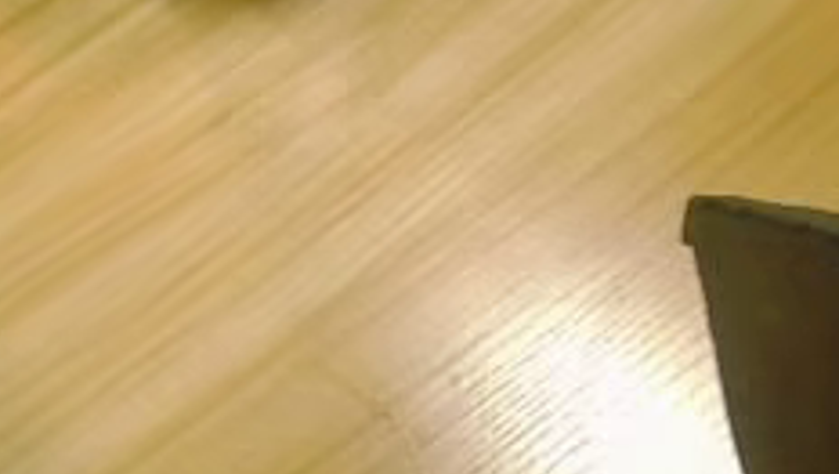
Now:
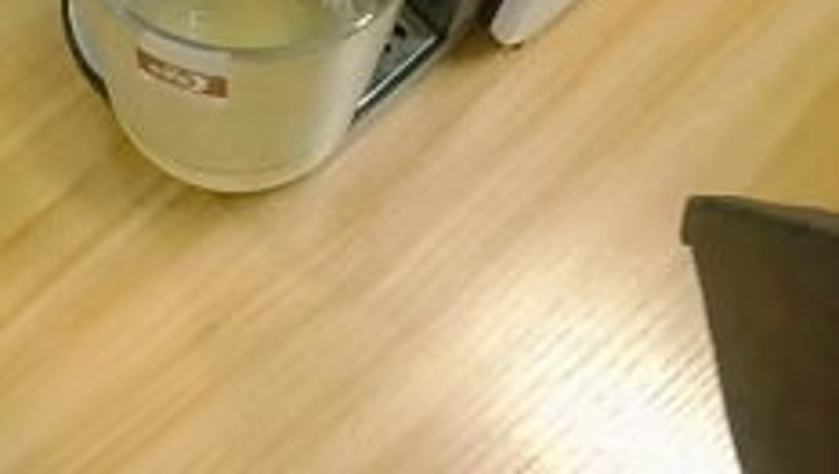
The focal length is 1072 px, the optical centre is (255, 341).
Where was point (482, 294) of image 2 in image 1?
[499, 106]
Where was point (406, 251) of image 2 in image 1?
[427, 57]
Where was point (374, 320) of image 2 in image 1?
[389, 120]
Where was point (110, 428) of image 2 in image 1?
[117, 199]
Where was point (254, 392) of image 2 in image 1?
[264, 179]
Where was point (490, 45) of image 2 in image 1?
out of view
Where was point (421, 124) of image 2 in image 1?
out of view
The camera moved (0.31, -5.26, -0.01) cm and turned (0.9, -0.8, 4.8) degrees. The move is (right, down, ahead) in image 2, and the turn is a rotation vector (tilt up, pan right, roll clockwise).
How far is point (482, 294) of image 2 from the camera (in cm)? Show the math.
In image 1: (499, 106)
Lens distortion: small
Corrected for the turn = (499, 106) rotated by (-0.9, 0.8, -4.8) degrees = (494, 103)
Shift in y = 103 - 294 = -191 px
Pixels from centre = 103 - 341 = -238 px
Depth = (focal length · move down - pixels from centre · move ahead) / shift = (1072 · (-5.26) - (-238) · (-0.01)) / (-191) = (-5638.72 - 2.38) / (-191) = -5641.1 / (-191) = 29.5 cm
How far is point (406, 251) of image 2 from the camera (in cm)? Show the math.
In image 1: (427, 57)
Lens distortion: small
Corrected for the turn = (427, 57) rotated by (-0.9, 0.8, -4.8) degrees = (418, 60)
Shift in y = 60 - 251 = -191 px
Pixels from centre = 60 - 341 = -281 px
Depth = (focal length · move down - pixels from centre · move ahead) / shift = (1072 · (-5.26) - (-281) · (-0.01)) / (-191) = (-5638.72 - 2.81) / (-191) = -5641.53 / (-191) = 29.5 cm
